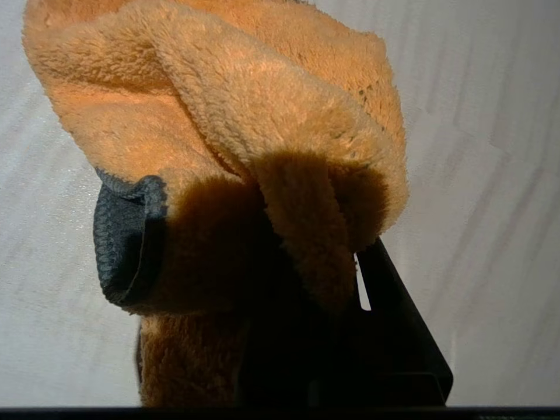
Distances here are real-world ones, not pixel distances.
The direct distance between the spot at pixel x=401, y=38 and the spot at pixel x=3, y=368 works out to 21 centimetres.
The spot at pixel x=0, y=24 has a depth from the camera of 14 centimetres.
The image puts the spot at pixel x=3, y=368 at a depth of 14 centimetres.
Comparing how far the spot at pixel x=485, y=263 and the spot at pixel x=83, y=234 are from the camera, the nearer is the spot at pixel x=83, y=234.
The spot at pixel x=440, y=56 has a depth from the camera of 17 centimetres.
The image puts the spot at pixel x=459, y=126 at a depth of 17 centimetres.
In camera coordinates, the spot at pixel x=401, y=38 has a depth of 17 centimetres.
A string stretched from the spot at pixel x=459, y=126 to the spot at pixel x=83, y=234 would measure 17 centimetres.
